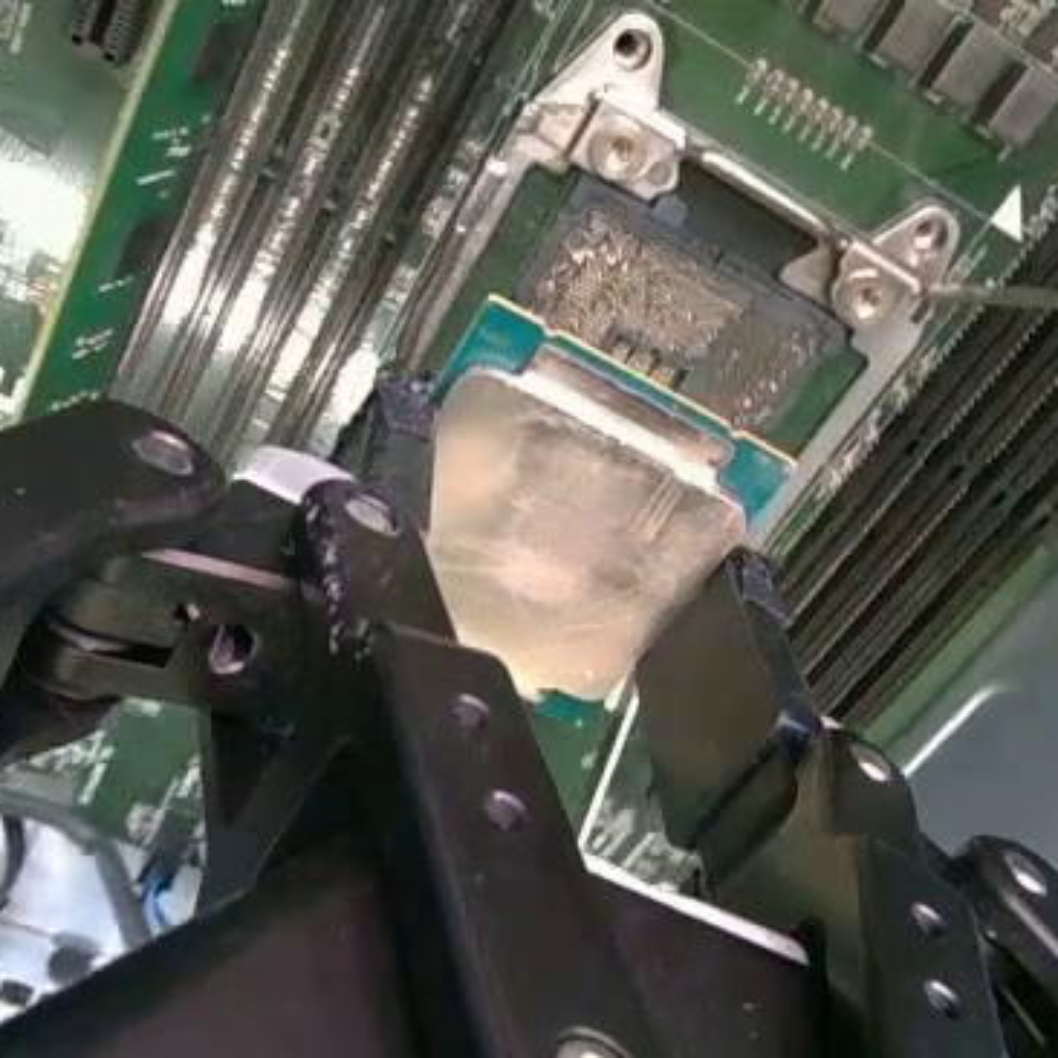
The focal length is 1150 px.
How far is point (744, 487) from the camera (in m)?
0.150
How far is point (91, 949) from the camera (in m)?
0.291
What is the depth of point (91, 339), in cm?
17.1
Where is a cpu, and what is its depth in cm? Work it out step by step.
Position in the image: (582, 521)
Endpoints: (432, 441), (689, 596)
Span in the image = √((689 − 432)² + (596 − 441)²) = 300 px
Physical span ≈ 4.0 cm
Depth = focal length × physical span / span in the image = 1150 × 4.0 / 300 = 15.3 cm
